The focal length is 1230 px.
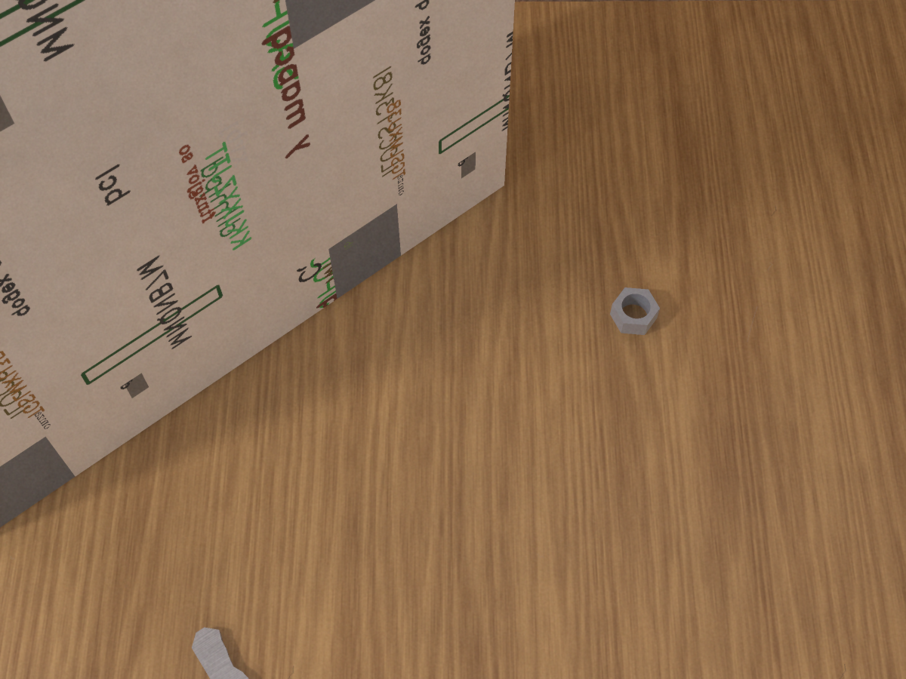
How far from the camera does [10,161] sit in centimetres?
25.4

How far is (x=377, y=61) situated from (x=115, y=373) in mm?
111

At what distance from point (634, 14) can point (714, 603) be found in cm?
21.8

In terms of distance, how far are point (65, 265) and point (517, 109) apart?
0.19 m

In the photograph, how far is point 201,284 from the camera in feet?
1.10

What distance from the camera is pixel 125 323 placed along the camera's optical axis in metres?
0.32

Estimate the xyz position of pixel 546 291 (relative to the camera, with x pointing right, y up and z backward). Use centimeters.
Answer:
(3.0, 1.5, -39.4)

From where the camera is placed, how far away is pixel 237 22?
0.882ft

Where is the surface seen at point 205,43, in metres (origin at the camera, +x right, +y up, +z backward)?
(-0.054, 0.064, -0.267)

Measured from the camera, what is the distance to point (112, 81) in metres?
0.26

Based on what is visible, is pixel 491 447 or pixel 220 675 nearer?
pixel 220 675

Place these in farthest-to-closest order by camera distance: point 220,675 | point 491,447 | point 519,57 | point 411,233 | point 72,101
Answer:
point 519,57 → point 411,233 → point 491,447 → point 220,675 → point 72,101

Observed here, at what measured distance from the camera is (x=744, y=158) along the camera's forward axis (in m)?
0.42

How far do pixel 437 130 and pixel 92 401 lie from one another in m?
0.12

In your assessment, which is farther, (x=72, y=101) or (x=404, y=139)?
(x=404, y=139)

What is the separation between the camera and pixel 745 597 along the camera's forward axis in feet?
1.14

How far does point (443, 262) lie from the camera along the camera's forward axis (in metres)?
0.40
